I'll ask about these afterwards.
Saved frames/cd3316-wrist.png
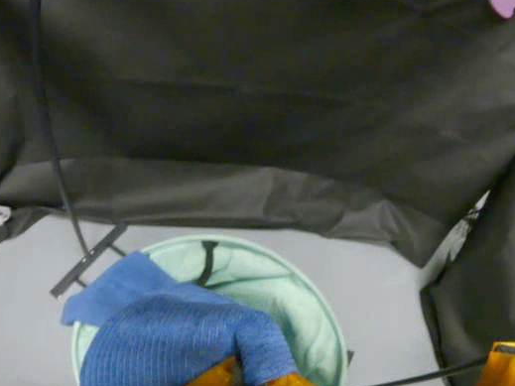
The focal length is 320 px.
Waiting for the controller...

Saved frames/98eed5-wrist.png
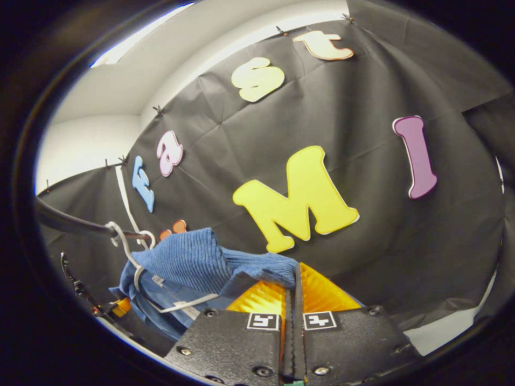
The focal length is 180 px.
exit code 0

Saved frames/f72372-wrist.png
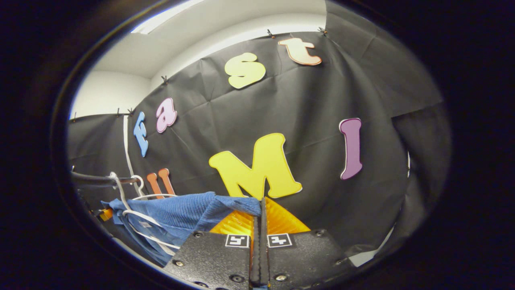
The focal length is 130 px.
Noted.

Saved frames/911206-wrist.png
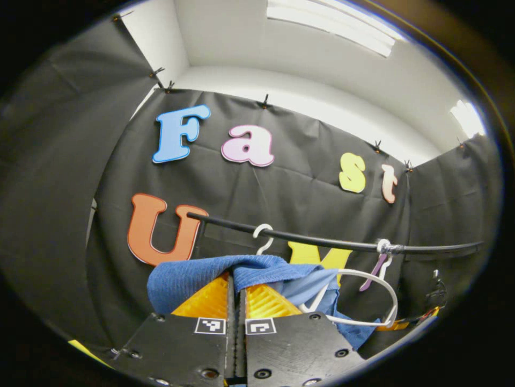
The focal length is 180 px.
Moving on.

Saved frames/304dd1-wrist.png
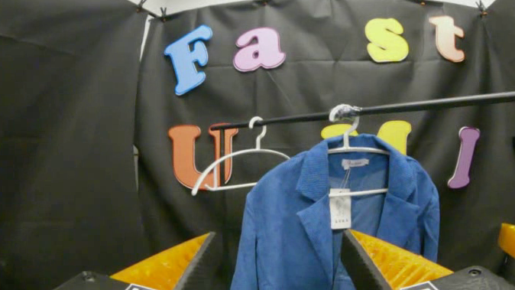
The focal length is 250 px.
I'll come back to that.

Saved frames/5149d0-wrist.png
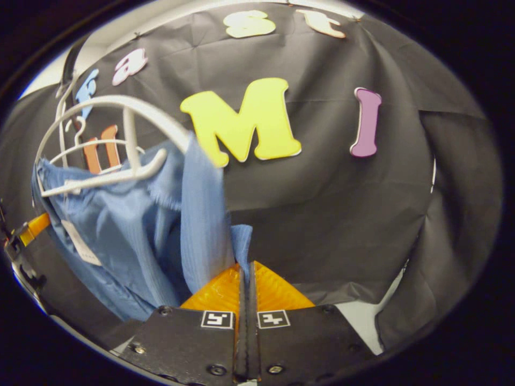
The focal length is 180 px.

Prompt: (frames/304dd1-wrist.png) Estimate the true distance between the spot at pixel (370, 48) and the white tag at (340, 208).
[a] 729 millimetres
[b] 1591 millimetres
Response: [a] 729 millimetres

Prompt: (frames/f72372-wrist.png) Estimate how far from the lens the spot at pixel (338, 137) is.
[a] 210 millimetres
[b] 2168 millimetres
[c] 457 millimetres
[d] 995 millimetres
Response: [c] 457 millimetres

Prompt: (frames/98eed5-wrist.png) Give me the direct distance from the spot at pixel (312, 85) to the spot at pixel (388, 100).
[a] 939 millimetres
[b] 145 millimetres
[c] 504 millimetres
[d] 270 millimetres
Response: [d] 270 millimetres

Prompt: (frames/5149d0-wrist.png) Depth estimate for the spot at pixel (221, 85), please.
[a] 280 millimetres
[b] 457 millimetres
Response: [b] 457 millimetres

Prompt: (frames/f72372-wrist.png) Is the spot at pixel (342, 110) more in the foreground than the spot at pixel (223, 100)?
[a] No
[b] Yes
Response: [b] Yes

